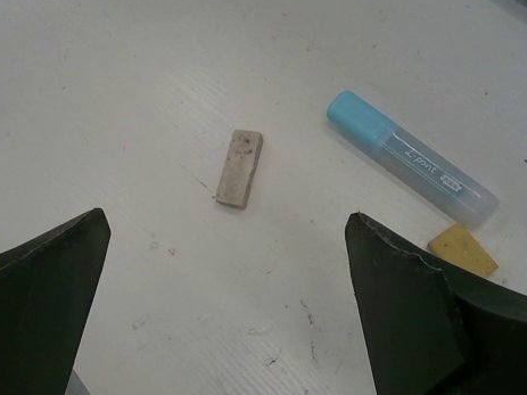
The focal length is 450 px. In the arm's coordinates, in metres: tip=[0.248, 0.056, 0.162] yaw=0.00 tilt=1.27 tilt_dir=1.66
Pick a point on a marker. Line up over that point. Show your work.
Marker: pixel (405, 156)
Going straight down, the gripper lands at: (298, 283)
Gap right in the image ≈ 0.073 m
Gap up in the image ≈ 0.074 m
Image right, in the arm's axes = (cos(yaw), sin(yaw)) = (cos(0.00), sin(0.00)) = (1.000, 0.000)
Image up, in the arm's axes = (-sin(yaw), cos(yaw)) = (0.000, 1.000)
Move = gap right * image right + gap up * image up = 0.073 * (1.000, 0.000) + 0.074 * (0.000, 1.000) = (0.073, 0.074) m
Goal = tip + move = (0.248, 0.056) + (0.073, 0.074) = (0.321, 0.130) m
Distance to move = sqrt(0.073^2 + 0.074^2) = 0.104 m
Lined up already (within 0.02 m)? 0.104 >= 0.02, so no
